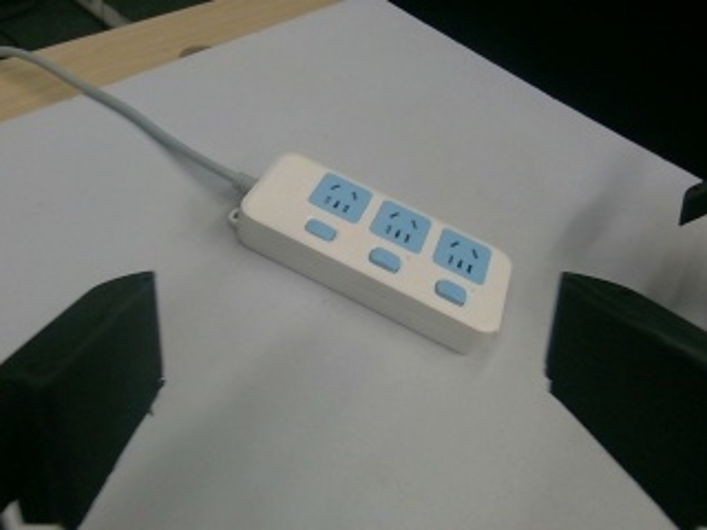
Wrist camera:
At which pixel can you see the strip, and how far away, in centimetres?
<378, 244>, 29 cm
What depth would a depth sensor at the camera report for the spot at pixel <252, 93> in centimetres?
40 cm
depth of the spot at pixel <632, 400>
(in centimetres)
8 cm
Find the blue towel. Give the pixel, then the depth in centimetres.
not in this picture
